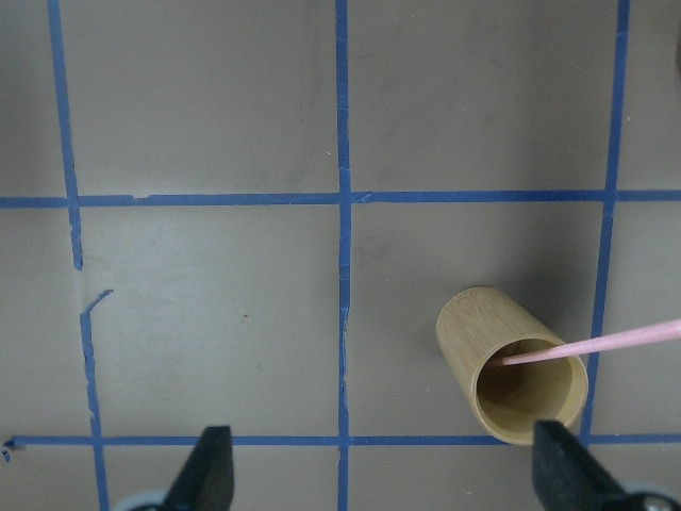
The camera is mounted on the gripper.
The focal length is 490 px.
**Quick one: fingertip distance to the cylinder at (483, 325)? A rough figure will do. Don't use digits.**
twenty-three centimetres

